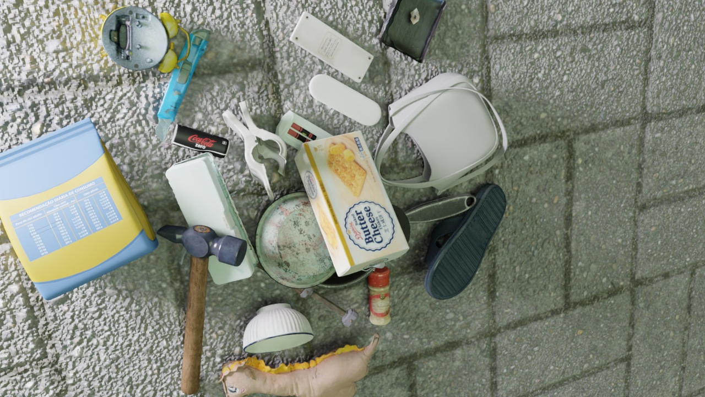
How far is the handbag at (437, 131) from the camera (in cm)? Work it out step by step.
Edges: (378, 170), (491, 103)
True span ≈ 23.1 cm
Span in pixels = √((491 - 378)² + (170 - 103)²) = 131 px
Focal length ≈ 510 px
Distance = focal length × true span / span in pixels = 510 × 23.1 / 131 = 89.9 cm
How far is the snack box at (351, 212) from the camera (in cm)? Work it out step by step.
Edges: (327, 137), (375, 265)
True span ≈ 21.1 cm
Span in pixels = √((375 - 327)² + (265 - 137)²) = 137 px
Distance = focal length × true span / span in pixels = 510 × 21.1 / 137 = 78.5 cm
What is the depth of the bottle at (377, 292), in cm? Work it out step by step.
Edges: (378, 268), (379, 325)
True span ≈ 10.7 cm
Span in pixels = √((379 - 378)² + (325 - 268)²) = 57 px
Distance = focal length × true span / span in pixels = 510 × 10.7 / 57 = 95.7 cm
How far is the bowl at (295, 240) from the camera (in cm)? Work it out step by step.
Edges: (275, 200), (308, 288)
True span ≈ 14.9 cm
Span in pixels = √((308 - 275)² + (288 - 200)²) = 94 px
Distance = focal length × true span / span in pixels = 510 × 14.9 / 94 = 80.8 cm
